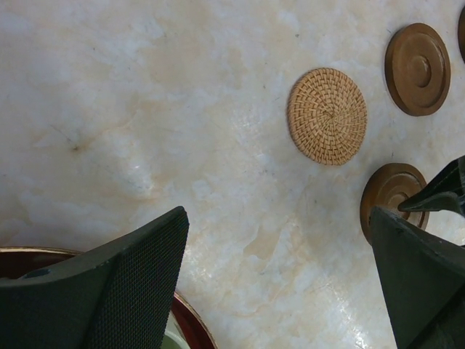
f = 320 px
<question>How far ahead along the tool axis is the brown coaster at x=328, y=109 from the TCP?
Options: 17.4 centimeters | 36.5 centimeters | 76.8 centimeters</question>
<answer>17.4 centimeters</answer>
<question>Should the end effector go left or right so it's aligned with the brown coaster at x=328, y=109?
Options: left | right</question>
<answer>right</answer>
